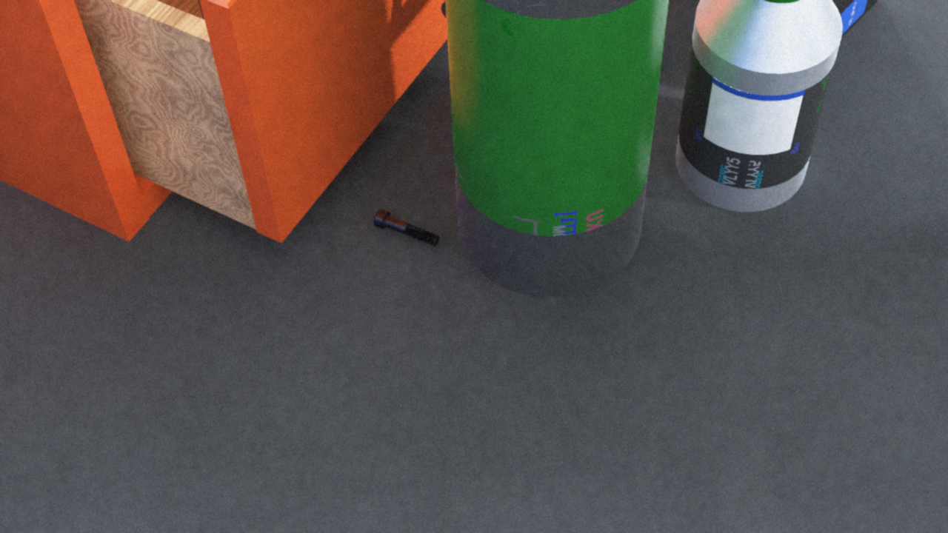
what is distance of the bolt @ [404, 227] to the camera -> 563mm
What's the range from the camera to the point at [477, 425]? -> 514mm
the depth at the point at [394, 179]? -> 586mm
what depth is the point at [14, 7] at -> 475mm
